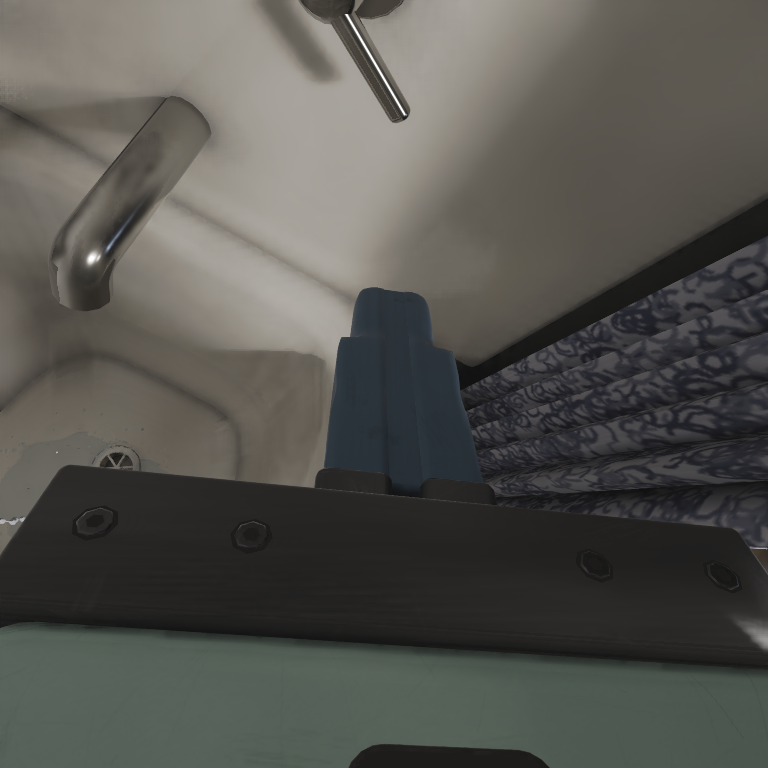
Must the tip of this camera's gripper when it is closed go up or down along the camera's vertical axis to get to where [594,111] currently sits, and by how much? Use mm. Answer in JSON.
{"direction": "up", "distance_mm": 135}

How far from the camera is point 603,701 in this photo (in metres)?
0.05

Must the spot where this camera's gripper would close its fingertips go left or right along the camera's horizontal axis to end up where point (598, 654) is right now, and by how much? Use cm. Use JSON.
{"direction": "right", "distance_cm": 2.4}

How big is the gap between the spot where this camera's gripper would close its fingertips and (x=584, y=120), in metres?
0.22

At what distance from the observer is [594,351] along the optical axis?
0.43m

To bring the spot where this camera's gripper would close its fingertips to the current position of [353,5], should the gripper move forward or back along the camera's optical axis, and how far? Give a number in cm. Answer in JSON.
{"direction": "forward", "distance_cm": 8.6}

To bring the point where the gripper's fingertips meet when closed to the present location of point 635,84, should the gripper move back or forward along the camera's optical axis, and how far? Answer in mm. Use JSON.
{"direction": "forward", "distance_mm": 107}

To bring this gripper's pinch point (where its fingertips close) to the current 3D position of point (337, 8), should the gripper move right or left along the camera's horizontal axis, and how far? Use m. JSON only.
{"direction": "left", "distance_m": 0.022}

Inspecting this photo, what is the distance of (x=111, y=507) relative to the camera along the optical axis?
6.0 centimetres

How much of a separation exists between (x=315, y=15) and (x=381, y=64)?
38 millimetres

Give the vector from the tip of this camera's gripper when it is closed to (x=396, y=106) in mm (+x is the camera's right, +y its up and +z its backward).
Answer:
(6, 135, -123)

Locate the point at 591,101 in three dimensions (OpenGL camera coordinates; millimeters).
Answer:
(113, 154, -276)

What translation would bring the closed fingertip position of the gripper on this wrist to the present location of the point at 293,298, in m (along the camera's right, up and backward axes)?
(-0.101, 0.079, -0.406)

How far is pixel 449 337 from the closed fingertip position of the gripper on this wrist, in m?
0.42

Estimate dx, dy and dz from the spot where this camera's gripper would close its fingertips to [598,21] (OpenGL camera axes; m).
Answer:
(0.102, 0.157, -0.089)

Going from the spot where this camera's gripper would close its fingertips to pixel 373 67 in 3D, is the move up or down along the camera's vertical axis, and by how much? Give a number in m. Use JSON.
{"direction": "up", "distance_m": 0.147}

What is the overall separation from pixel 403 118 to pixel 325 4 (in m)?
0.07

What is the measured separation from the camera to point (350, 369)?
0.11 meters

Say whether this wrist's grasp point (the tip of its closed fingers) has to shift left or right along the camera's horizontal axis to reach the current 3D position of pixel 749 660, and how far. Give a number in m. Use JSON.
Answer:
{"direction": "right", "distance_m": 0.041}
